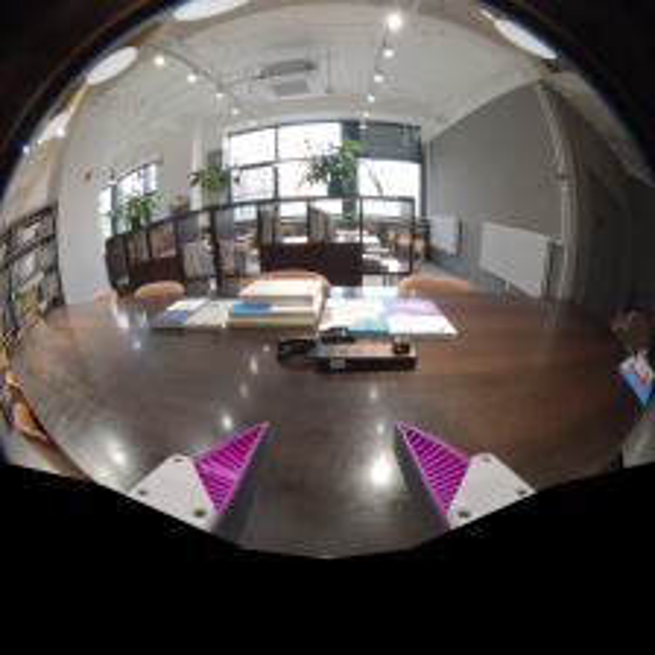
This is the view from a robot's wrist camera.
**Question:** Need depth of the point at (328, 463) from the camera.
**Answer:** The depth is 0.33m.

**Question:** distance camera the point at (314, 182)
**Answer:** 1.86m or so.

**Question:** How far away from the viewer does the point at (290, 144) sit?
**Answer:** Its depth is about 5.25m.

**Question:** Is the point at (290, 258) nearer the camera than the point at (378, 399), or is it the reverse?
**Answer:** The nearer one is the point at (378, 399).

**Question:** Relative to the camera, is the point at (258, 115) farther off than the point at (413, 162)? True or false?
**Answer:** False.

